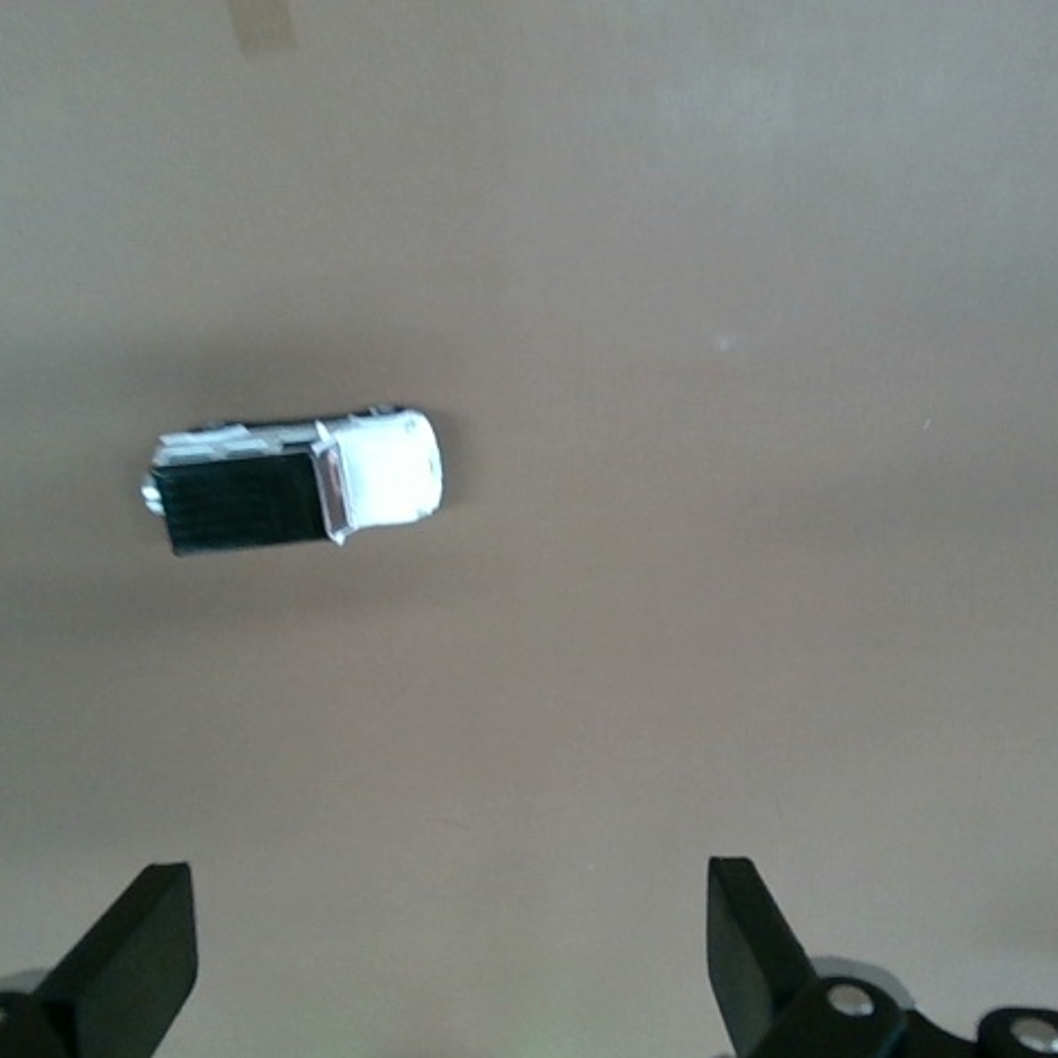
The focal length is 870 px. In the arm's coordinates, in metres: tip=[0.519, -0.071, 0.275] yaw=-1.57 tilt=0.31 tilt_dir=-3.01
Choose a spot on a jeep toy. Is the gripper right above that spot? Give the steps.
Jeep toy: at (297, 480)
Spot straight below the gripper: (463, 447)
Gap right in the image ≈ -0.073 m
Gap up in the image ≈ 0.001 m
Image right, in the arm's axes = (cos(yaw), sin(yaw)) = (cos(-1.57), sin(-1.57)) = (0.001, -1.000)
Image up, in the arm's axes = (-sin(yaw), cos(yaw)) = (1.000, 0.001)
Move = gap right × image right + gap up × image up = -0.073 × (0.001, -1.000) + 0.001 × (1.000, 0.001) = (0.001, 0.073) m
Goal = tip + move = (0.519, -0.071) + (0.001, 0.073) = (0.520, 0.002) m
Length of the move = √(0.001² + 0.073²) = 0.073 m
Lined up (within 0.02 m)? 0.073 ≥ 0.02, so no
